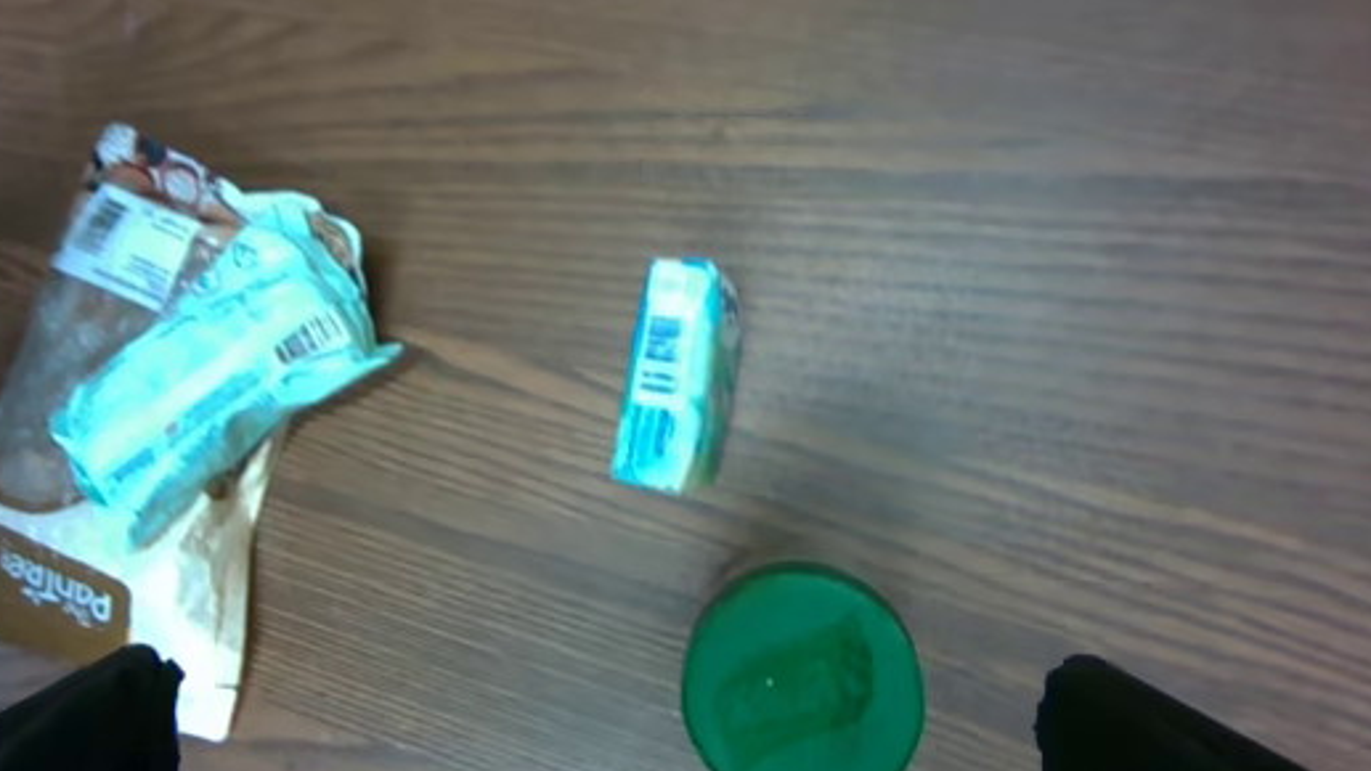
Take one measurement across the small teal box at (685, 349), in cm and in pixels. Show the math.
Physical span ≈ 7.5 cm
Edge pixels: (663, 490), (701, 257)
Span in the image = √((701 - 663)² + (490 - 257)²) = 236 px
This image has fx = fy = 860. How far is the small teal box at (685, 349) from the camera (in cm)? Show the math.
Depth = focal length · physical span / span in the image = 860 · 7.5 / 236 = 27.3 cm
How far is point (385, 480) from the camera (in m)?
0.347
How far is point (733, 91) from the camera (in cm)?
33.3
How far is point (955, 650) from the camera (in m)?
0.300
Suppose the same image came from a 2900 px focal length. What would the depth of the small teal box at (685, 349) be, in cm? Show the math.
Depth = focal length · physical span / span in the image = 2900 · 7.5 / 236 = 92.2 cm
